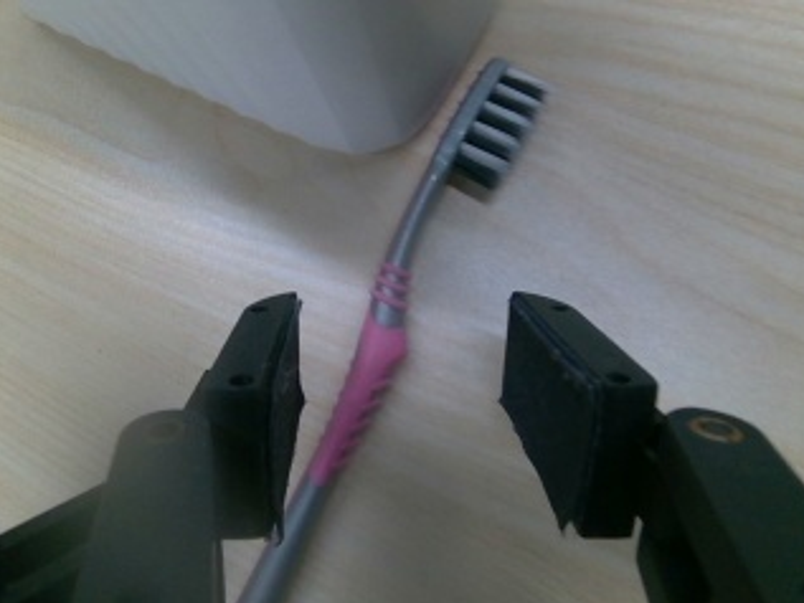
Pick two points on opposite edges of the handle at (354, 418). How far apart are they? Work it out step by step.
Real size ≈ 3.7 cm
Opposite edges: (332, 479), (389, 327)
Size in pixels = √((389 − 332)² + (479 − 327)²) = 162 px
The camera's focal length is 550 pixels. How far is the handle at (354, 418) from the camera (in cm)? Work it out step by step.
Distance = focal length × real size ÷ size in pixels = 550 × 3.7 ÷ 162 = 12.6 cm
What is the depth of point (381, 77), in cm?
10.6
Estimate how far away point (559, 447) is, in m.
0.079
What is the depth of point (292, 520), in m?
0.124
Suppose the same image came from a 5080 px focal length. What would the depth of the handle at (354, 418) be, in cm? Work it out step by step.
Distance = focal length × real size ÷ size in pixels = 5080 × 3.7 ÷ 162 = 116.0 cm
